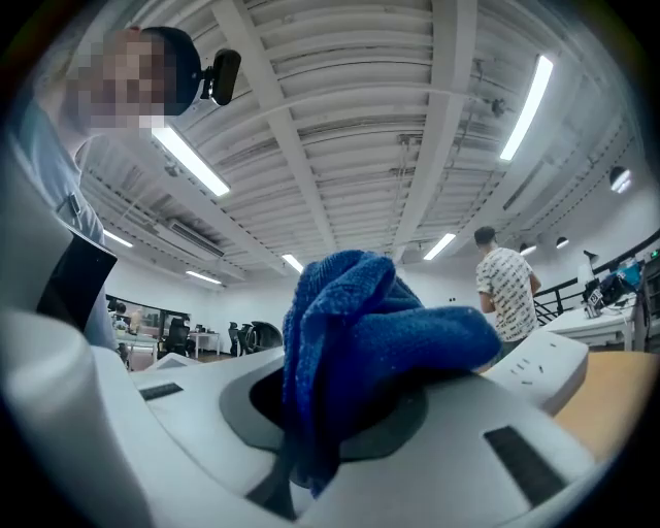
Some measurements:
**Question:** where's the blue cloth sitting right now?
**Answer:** It's draped over the dark opening in the middle of the white and grey equipment.

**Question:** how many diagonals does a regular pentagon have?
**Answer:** A regular pentagon has five diagonals.

**Question:** does the spot at pixel (226, 308) exceed 2m in distance from the camera
(yes/no)
**Answer:** Yes

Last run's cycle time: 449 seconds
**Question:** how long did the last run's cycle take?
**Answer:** The last run's cycle took 449 seconds.

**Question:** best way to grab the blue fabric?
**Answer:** Pinch a raised fold near the top and lift it slowly so it doesn't snag on the equipment underneath.

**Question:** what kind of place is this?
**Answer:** It's a large indoor workspace, like a lab or open office, with white walls and an exposed beamed ceiling.

